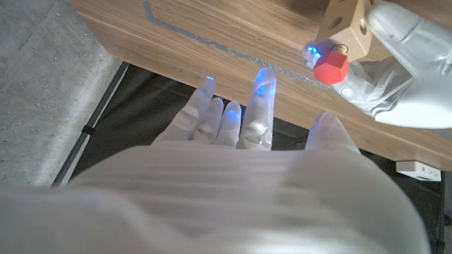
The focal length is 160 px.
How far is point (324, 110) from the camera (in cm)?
51.4
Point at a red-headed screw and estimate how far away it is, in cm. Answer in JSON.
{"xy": [330, 68], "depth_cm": 12.1}
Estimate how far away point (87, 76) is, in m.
0.553
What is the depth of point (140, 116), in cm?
59.0
